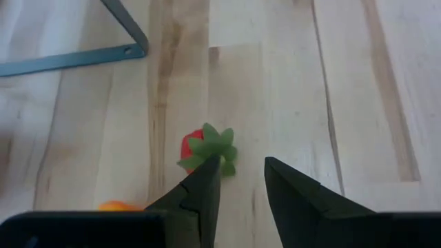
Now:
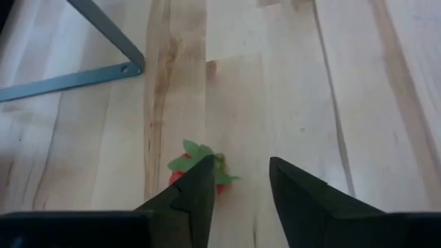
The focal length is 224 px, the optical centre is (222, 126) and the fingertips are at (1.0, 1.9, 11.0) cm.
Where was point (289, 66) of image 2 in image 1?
[287, 56]
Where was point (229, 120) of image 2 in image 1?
[230, 103]
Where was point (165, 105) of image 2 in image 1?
[168, 87]
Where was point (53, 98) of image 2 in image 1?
[52, 76]
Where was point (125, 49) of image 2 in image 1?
[131, 30]
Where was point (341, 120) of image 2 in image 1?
[331, 106]
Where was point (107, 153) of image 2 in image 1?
[112, 133]
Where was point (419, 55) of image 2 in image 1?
[400, 52]
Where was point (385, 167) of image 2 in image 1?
[368, 152]
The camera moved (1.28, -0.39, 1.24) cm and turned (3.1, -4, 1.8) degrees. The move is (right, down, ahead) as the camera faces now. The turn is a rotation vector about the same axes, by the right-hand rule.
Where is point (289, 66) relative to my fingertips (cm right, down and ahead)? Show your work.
Match in image 1: (287, 56)
Lens distortion: small
With the camera's turn undone = (287, 56) rotated by (-3.1, 4, -1.8) degrees = (301, 65)
Disparity in x = 301 - 289 = 12 px
Pixels from centre = 301 - 222 = 79 px
Depth = (focal length · move right - pixels from centre · move ahead) / disparity = (224 · 1.28 - 79 · 1.24) / 12 = (286.72 - 97.96) / 12 = 188.76 / 12 = 15.7 cm
Right of the camera = (x - centre x) · depth / focal length = (289 - 222) · 15.7 / 224 = 4.7 cm
Down from the camera = (y - centre y) · depth / focal length = (66 - 126) · 15.7 / 224 = -4.2 cm
Offset = (right, down, depth) - fingertips = (4.7, -4.2, 15.7) - (1.0, 1.9, 11.0) = (3.7, -6.1, 4.7) cm
Between the fingers? no
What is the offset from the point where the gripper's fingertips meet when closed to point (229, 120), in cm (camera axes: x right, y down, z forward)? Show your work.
Match in image 1: (230, 103)
Lens distortion: small
With the camera's turn undone = (230, 103) rotated by (-3.1, 4, -1.8) degrees = (245, 115)
Disparity in x = 245 - 229 = 16 px
Pixels from centre = 245 - 222 = 23 px
Depth = (focal length · move right - pixels from centre · move ahead) / disparity = (224 · 1.28 - 23 · 1.24) / 16 = (286.72 - 28.52) / 16 = 258.2 / 16 = 16.1 cm
Right of the camera = (x - centre x) · depth / focal length = (229 - 222) · 16.1 / 224 = 0.5 cm
Down from the camera = (y - centre y) · depth / focal length = (120 - 126) · 16.1 / 224 = -0.4 cm
Offset = (right, down, depth) - fingertips = (0.5, -0.4, 16.1) - (1.0, 1.9, 11.0) = (-0.5, -2.3, 5.1) cm
Between the fingers? no
